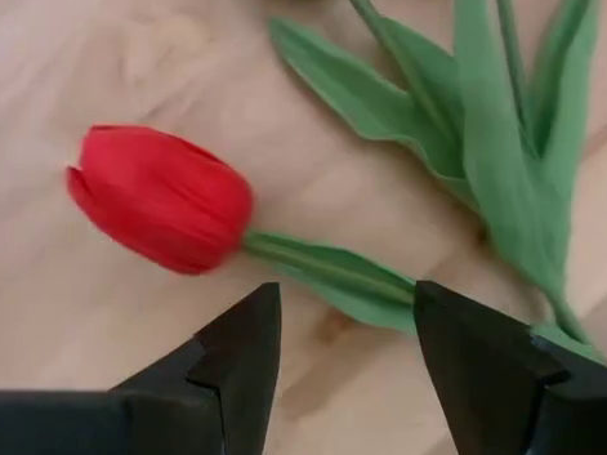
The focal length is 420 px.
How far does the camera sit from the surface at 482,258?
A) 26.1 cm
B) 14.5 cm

B

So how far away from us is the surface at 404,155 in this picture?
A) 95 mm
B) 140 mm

B

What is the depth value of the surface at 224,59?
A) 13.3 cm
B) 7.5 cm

A

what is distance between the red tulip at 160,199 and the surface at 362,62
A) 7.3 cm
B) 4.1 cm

A

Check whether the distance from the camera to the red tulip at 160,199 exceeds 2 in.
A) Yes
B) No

A

